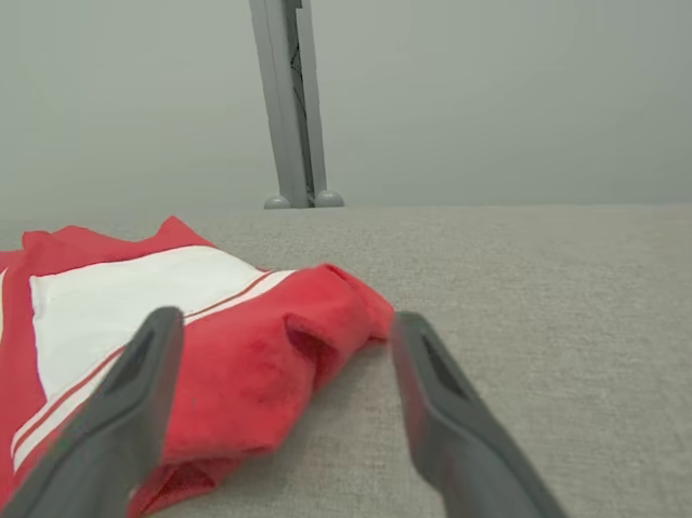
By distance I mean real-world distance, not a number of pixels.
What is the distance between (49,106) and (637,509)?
793mm

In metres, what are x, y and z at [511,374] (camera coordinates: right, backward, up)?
(0.071, -0.235, -0.050)

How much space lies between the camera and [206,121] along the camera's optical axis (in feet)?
2.274

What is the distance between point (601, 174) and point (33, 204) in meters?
0.805

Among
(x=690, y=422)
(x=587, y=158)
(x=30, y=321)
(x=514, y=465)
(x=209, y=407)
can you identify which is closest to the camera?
(x=514, y=465)

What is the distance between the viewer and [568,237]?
0.347 m

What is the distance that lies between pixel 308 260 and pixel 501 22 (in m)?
0.415

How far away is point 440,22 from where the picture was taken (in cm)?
61.3

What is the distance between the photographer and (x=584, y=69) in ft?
2.013

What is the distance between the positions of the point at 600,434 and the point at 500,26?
51.4cm

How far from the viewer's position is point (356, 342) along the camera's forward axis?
8.67 inches

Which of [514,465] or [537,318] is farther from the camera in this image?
[537,318]

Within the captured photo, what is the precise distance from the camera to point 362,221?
393 millimetres

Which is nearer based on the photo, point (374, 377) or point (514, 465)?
point (514, 465)

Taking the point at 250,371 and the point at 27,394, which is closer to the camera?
the point at 250,371

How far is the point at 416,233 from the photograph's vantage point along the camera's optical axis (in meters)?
0.368

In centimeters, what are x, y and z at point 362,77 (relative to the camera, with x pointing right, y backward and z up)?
(1.7, -65.4, 21.6)

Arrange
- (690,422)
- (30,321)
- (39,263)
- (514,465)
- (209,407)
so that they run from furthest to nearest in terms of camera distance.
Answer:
(39,263) → (30,321) → (690,422) → (209,407) → (514,465)

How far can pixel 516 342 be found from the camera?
255mm

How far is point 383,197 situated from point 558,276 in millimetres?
438

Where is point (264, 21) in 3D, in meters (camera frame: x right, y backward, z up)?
(-0.096, -0.626, 0.275)

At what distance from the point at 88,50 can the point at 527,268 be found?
2.039 feet

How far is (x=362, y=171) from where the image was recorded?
715 mm
